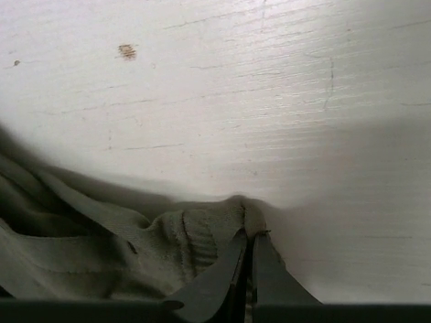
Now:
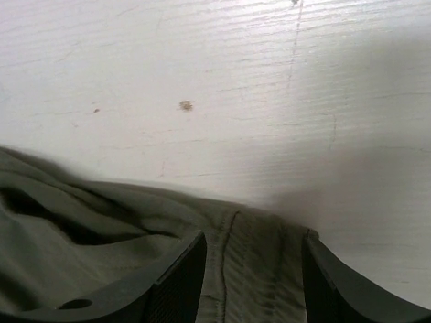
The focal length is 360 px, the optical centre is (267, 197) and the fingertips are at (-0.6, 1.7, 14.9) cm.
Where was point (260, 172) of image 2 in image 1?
[234, 142]
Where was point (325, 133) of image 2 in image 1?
[319, 84]
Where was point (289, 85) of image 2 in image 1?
[265, 14]
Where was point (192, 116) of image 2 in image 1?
[137, 66]
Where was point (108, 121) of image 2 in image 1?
[33, 76]
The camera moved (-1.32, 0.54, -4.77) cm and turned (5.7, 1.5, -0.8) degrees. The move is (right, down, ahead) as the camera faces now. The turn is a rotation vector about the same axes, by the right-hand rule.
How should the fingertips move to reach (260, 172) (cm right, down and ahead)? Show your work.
Same point in image 1: (234, 142)
Lens distortion: small
With the camera's turn undone = (234, 142) rotated by (-5.7, -1.5, 0.8) degrees = (225, 178)
Parallax in x = 225 − 260 = -35 px
Pixels from centre = 225 − 267 = -42 px
Depth = (focal length × move right − pixels from centre × move ahead) / parallax = (360 × (-1.32) − (-42) × (-4.77)) / (-35) = (-475.2 − 200.34) / (-35) = -675.54 / (-35) = 19.3 cm
Right of the camera = (x − centre x) × depth / focal length = (260 − 267) × 19.3 / 360 = -0.4 cm
Down from the camera = (y − centre y) × depth / focal length = (172 − 197) × 19.3 / 360 = -1.3 cm
Offset = (right, down, depth) − fingertips = (-0.4, -1.3, 19.3) − (-0.6, 1.7, 14.9) = (0.2, -3.0, 4.4) cm
Between the fingers? no
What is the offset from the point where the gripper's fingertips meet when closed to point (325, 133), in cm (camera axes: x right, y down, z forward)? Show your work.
Same point in image 1: (319, 84)
Lens distortion: small
With the camera's turn undone = (319, 84) rotated by (-5.7, -1.5, 0.8) degrees = (309, 123)
Parallax in x = 309 − 325 = -16 px
Pixels from centre = 309 − 267 = 42 px
Depth = (focal length × move right − pixels from centre × move ahead) / parallax = (360 × (-1.32) − 42 × (-4.77)) / (-16) = (-475.2 − (-200.34)) / (-16) = -274.86 / (-16) = 17.2 cm
Right of the camera = (x − centre x) × depth / focal length = (325 − 267) × 17.2 / 360 = 2.8 cm
Down from the camera = (y − centre y) × depth / focal length = (133 − 197) × 17.2 / 360 = -3.1 cm
Offset = (right, down, depth) − fingertips = (2.8, -3.1, 17.2) − (-0.6, 1.7, 14.9) = (3.4, -4.8, 2.3) cm
Between the fingers? no
